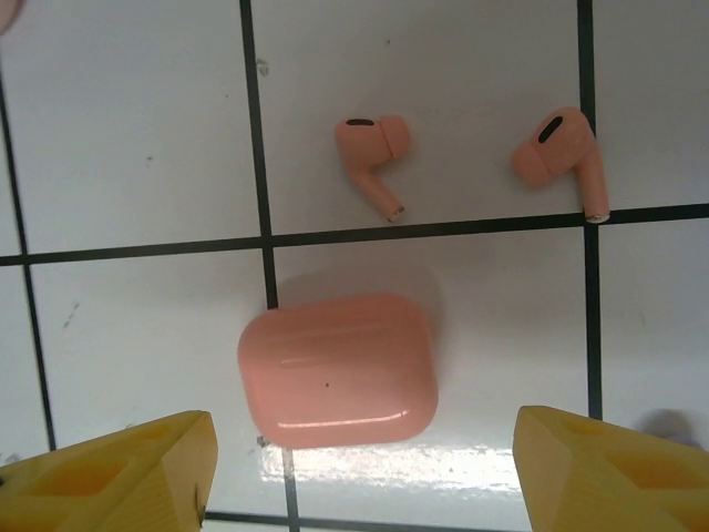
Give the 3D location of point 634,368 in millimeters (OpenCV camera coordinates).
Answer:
(82, 29, 127)

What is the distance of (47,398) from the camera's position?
0.17 metres

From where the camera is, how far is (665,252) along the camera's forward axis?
0.12 m

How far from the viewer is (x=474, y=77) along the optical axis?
0.418ft

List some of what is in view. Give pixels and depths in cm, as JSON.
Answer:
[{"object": "shut case", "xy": [338, 369], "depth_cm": 12.6}, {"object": "table", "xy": [134, 133], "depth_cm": 15.2}]

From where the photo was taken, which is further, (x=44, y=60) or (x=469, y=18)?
(x=44, y=60)

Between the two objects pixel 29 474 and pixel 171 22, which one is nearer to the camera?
pixel 29 474

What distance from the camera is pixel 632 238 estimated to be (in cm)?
12.3

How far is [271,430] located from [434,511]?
6.1 centimetres

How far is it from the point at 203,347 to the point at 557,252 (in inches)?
4.76

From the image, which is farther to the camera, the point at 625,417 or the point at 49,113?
the point at 49,113

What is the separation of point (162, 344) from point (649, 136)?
6.64 inches

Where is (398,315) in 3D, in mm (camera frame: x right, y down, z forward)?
(13, 13, 125)

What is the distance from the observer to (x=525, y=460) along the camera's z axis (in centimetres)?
8.7

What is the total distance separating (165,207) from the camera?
15.2cm

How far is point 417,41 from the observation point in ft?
0.42

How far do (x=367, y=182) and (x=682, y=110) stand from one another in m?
0.09

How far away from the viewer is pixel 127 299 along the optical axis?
159 millimetres
